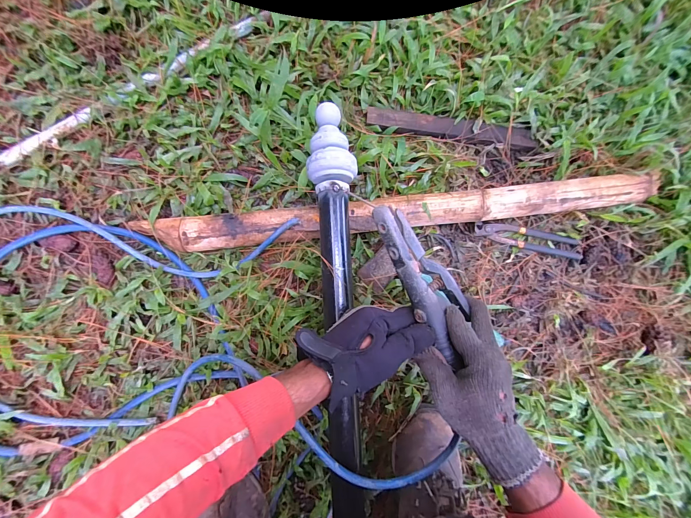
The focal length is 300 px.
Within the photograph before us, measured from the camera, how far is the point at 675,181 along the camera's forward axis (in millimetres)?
558

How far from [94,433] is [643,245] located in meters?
1.00

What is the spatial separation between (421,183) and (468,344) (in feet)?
1.02

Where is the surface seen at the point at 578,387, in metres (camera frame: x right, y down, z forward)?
(0.417, 0.230, 0.540)

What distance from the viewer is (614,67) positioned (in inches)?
22.23

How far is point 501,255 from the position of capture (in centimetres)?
55.1

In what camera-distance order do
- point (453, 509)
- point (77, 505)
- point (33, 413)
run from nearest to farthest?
point (77, 505)
point (453, 509)
point (33, 413)

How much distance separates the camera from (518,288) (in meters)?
0.56

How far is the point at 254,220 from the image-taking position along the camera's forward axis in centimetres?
48.1

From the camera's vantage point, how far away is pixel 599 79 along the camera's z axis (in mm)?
554

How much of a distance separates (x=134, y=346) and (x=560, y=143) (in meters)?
0.78

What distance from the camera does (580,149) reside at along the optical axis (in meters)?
0.56

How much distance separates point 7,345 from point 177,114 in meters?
0.44

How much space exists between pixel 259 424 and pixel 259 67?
54.1 centimetres

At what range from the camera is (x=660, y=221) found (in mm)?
552

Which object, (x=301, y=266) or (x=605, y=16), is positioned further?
(x=605, y=16)

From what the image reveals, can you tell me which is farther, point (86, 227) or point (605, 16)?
point (605, 16)

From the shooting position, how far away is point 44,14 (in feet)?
1.58

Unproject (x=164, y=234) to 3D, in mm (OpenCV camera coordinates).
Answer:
(-281, -39, 469)

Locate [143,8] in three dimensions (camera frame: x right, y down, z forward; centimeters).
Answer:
(-33.9, -42.2, 50.8)

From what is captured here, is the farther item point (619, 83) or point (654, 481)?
point (619, 83)

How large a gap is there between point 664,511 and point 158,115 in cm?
107.1

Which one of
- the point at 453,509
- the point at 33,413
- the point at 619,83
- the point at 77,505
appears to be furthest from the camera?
the point at 619,83
